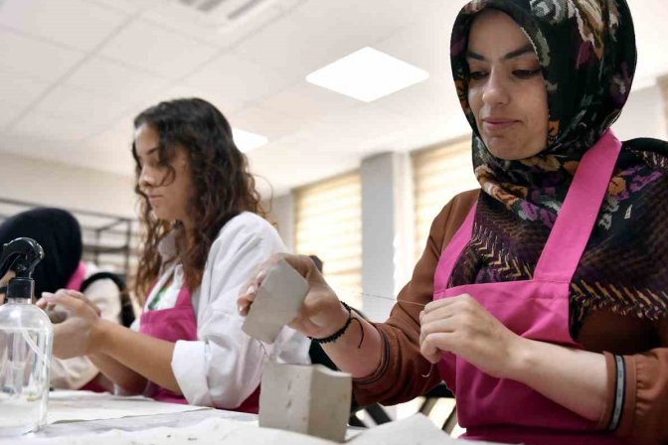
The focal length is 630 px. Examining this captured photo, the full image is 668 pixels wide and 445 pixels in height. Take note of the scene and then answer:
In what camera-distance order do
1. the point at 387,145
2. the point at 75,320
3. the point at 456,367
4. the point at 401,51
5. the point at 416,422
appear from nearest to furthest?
the point at 416,422 → the point at 456,367 → the point at 75,320 → the point at 401,51 → the point at 387,145

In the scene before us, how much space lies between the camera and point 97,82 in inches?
151

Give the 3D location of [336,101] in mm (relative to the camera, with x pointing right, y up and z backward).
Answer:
(17, 787, -4114)

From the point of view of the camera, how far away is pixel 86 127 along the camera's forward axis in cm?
459

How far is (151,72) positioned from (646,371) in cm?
346

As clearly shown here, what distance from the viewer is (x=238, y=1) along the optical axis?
2.89 meters

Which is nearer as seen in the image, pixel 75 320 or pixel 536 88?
pixel 536 88

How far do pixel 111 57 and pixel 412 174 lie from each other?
2590mm

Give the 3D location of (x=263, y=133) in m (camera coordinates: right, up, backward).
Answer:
(-0.52, 0.66, -4.69)

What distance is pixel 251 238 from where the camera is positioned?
129cm

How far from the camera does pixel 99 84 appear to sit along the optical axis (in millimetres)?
3852

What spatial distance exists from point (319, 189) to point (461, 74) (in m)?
5.02

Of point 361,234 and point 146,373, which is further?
point 361,234

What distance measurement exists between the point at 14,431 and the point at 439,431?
1.54 ft

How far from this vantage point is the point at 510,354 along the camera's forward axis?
696mm

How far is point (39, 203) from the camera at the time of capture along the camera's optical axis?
211 inches

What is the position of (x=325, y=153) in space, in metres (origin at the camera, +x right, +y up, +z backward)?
(-0.07, 0.57, -5.17)

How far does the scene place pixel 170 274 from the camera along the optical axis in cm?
152

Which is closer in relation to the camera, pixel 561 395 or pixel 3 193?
pixel 561 395

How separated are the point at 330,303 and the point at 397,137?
4011mm

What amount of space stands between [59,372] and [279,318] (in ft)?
3.70

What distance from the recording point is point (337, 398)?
65 cm

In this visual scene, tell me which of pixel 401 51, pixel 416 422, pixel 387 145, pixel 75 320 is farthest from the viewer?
pixel 387 145
